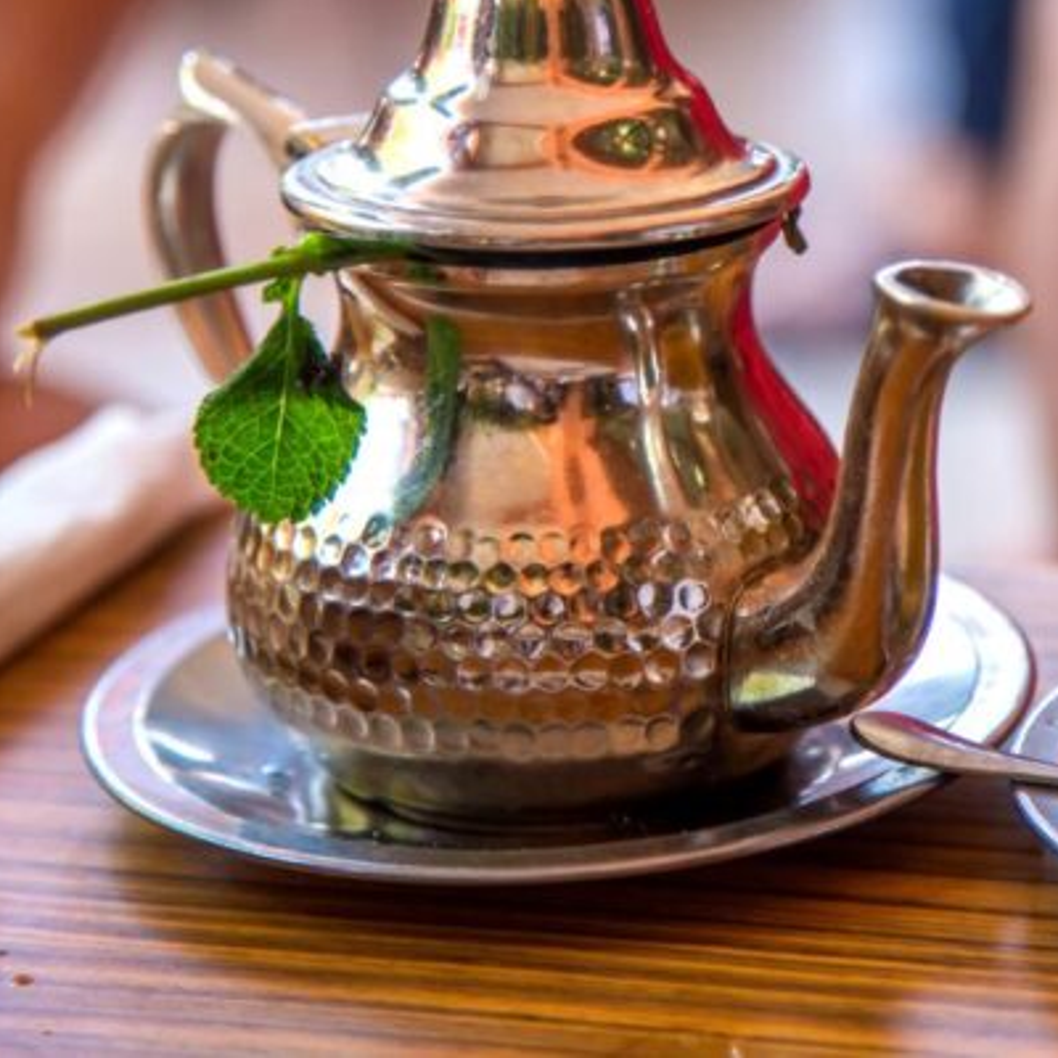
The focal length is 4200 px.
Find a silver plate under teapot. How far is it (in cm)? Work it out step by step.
Location: (313, 826)
Endpoints: (99, 778), (1019, 715)
Apparent size = sqrt((1019 - 99)**2 + (778 - 715)**2) = 922 px
Physical size ~ 13.8 cm
Distance from the camera = focal length * physical size / apparent size = 4200 * 13.8 / 922 = 62.9 cm
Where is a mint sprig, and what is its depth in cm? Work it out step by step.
Location: (271, 390)
Endpoints: (165, 284), (345, 474)
Apparent size = sqrt((345 - 165)**2 + (474 - 284)**2) = 262 px
Physical size ~ 3.8 cm
Distance from the camera = focal length * physical size / apparent size = 4200 * 3.8 / 262 = 60.9 cm
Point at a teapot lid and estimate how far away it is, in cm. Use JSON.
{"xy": [543, 83], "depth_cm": 60.4}
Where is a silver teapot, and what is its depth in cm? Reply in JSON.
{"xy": [569, 400], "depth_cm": 60.6}
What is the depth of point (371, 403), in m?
0.614
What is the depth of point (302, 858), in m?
0.595
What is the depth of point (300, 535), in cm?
61.1
